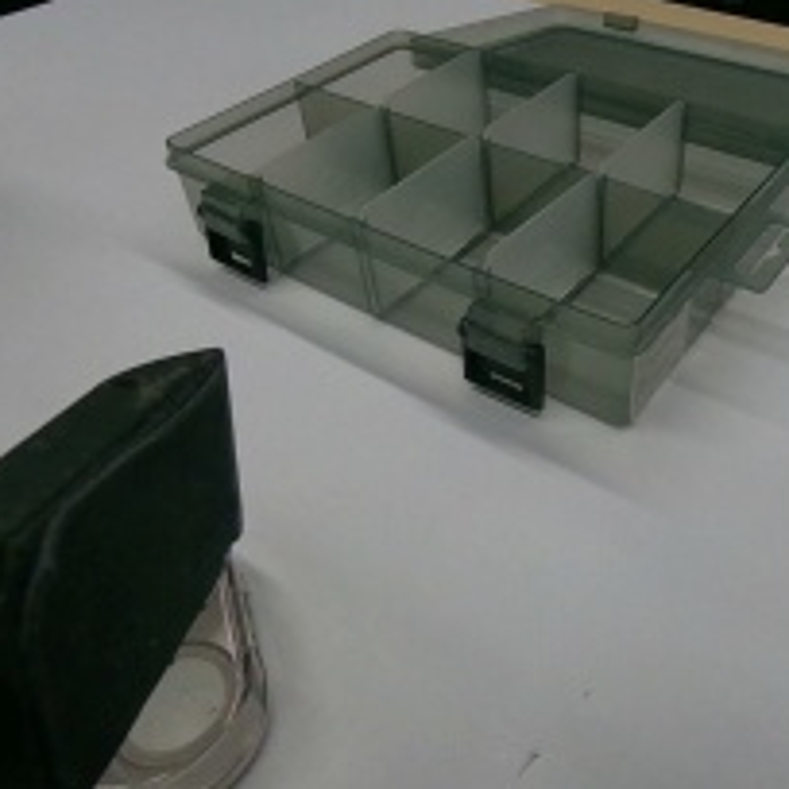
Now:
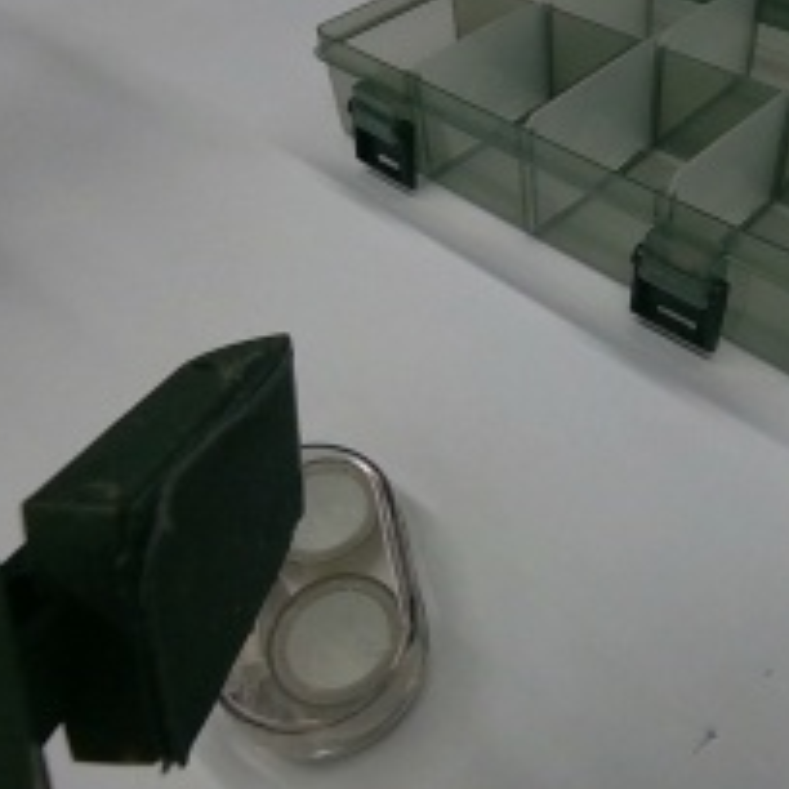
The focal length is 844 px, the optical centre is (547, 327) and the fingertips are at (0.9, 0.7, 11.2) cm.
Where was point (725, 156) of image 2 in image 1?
[539, 233]
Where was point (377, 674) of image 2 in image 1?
[211, 733]
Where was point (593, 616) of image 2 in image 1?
[427, 660]
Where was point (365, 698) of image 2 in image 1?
[198, 756]
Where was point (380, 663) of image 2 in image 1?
[215, 722]
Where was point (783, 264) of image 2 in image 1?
[586, 325]
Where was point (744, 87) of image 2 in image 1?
[572, 171]
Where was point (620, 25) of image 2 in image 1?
[451, 122]
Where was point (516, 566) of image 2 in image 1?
[355, 622]
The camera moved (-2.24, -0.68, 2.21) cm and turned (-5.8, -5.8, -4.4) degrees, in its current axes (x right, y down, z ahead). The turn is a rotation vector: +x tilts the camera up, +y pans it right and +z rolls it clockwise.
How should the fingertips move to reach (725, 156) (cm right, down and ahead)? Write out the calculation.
In image 1: (539, 233)
Lens distortion: small
Corrected for the turn = (539, 233) rotated by (5.8, 5.8, 4.4) degrees = (636, 148)
Disparity in x = 636 − 725 = -89 px
Pixels from centre = 636 − 547 = 89 px
Depth = (focal length × move right − pixels from centre × move ahead) ÷ disparity = (844 × (-2.24) − 89 × 2.21) ÷ (-89) = (-1890.56 − 196.69) ÷ (-89) = -2087.25 ÷ (-89) = 23.5 cm
Right of the camera = (x − centre x) × depth ÷ focal length = (725 − 547) × 23.5 ÷ 844 = 5.0 cm
Down from the camera = (y − centre y) × depth ÷ focal length = (156 − 327) × 23.5 ÷ 844 = -4.8 cm
From the fingertips = (right, down, depth) − fingertips = (5.0, -4.8, 23.5) − (0.9, 0.7, 11.2) = (4.1, -5.5, 12.3) cm
Would the fingertips close on that exact spot? no
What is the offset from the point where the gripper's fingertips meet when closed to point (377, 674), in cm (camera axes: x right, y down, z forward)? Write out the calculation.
In image 1: (211, 733)
Lens distortion: small
Corrected for the turn = (211, 733) rotated by (5.8, 5.8, 4.4) degrees = (293, 599)
Disparity in x = 293 − 377 = -84 px
Pixels from centre = 293 − 547 = -254 px
Depth = (focal length × move right − pixels from centre × move ahead) ÷ disparity = (844 × (-2.24) − (-254) × 2.21) ÷ (-84) = (-1890.56 − (-561.34)) ÷ (-84) = -1329.22 ÷ (-84) = 15.8 cm
Right of the camera = (x − centre x) × depth ÷ focal length = (377 − 547) × 15.8 ÷ 844 = -3.2 cm
Down from the camera = (y − centre y) × depth ÷ focal length = (674 − 327) × 15.8 ÷ 844 = 6.5 cm
From the fingertips = (right, down, depth) − fingertips = (-3.2, 6.5, 15.8) − (0.9, 0.7, 11.2) = (-4.1, 5.8, 4.6) cm
Would the fingertips close on that exact spot? no
